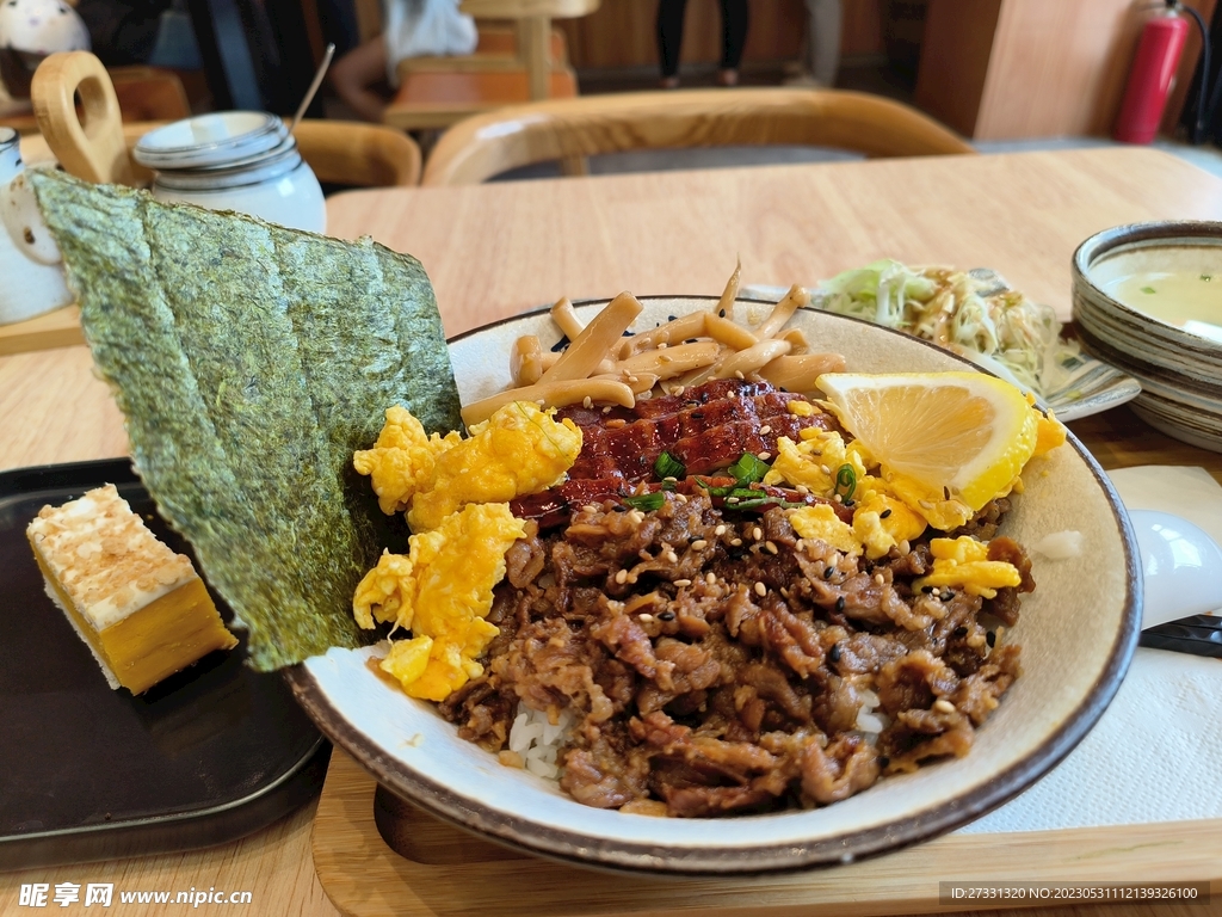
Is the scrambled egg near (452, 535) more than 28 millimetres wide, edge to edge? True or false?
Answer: True.
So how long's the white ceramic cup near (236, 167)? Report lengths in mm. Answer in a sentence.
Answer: Tip to tip, the white ceramic cup near (236, 167) measures about 82 millimetres.
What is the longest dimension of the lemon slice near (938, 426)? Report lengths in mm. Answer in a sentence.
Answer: The physical length of the lemon slice near (938, 426) comes to roughly 64 millimetres.
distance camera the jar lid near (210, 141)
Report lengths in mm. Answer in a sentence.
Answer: The distance from the camera to the jar lid near (210, 141) is 425 millimetres.
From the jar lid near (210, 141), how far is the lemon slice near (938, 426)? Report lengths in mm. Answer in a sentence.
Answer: Taking depth into account, the jar lid near (210, 141) and the lemon slice near (938, 426) are 346 millimetres apart.
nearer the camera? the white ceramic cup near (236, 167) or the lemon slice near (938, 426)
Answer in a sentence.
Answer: Out of the white ceramic cup near (236, 167) and the lemon slice near (938, 426), closest to the camera is the lemon slice.
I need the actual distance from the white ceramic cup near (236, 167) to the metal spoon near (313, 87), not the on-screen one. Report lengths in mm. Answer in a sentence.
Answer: The straight-line distance between the white ceramic cup near (236, 167) and the metal spoon near (313, 87) is 53 millimetres.
